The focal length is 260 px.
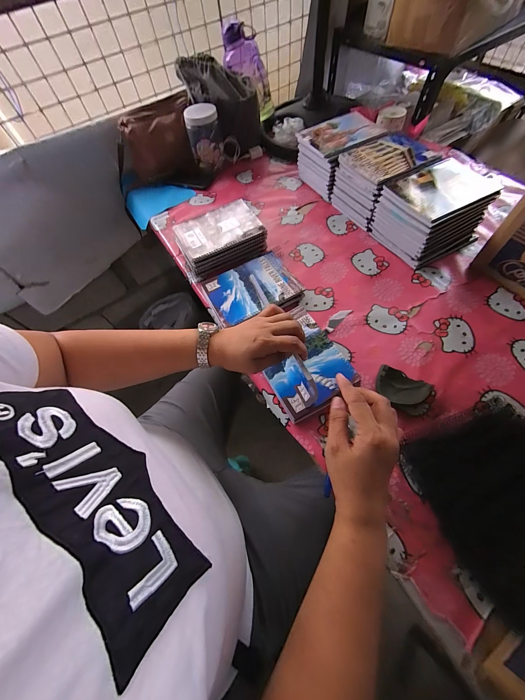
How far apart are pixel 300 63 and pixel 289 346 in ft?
4.275

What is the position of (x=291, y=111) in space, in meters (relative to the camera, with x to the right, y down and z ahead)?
(0.102, -0.842, 0.930)

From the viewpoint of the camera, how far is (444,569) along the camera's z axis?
369 mm

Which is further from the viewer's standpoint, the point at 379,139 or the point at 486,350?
the point at 379,139

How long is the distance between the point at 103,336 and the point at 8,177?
846mm

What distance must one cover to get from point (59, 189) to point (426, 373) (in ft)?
3.877

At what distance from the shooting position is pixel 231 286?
2.005 ft

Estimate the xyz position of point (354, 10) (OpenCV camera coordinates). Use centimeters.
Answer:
(30.4, -112.7, 87.5)

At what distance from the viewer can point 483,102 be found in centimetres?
105.8

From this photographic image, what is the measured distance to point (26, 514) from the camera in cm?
16.3

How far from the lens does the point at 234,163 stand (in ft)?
2.927

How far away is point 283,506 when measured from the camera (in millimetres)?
445

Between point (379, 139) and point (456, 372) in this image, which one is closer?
point (456, 372)

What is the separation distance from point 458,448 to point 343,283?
0.391 metres

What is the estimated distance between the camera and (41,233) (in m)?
0.884

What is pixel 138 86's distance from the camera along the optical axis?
0.804 metres

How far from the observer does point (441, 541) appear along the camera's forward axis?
0.382 meters

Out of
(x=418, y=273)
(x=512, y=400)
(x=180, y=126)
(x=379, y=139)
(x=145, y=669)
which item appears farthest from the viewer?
(x=180, y=126)

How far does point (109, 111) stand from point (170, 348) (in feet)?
3.001

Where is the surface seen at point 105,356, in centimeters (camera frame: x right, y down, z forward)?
(-20.6, 0.9, 34.6)

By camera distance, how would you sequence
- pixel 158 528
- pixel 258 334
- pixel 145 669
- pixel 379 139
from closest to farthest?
1. pixel 145 669
2. pixel 158 528
3. pixel 258 334
4. pixel 379 139

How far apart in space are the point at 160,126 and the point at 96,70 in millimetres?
194
